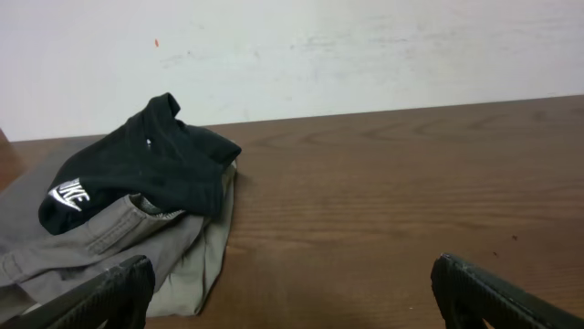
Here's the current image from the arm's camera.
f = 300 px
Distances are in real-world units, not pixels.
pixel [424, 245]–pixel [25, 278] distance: 34.9 cm
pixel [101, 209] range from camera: 23.7 cm
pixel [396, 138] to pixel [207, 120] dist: 37.2 cm
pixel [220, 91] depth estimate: 58.3 cm
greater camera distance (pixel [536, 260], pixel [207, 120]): pixel [207, 120]
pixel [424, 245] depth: 31.6 cm
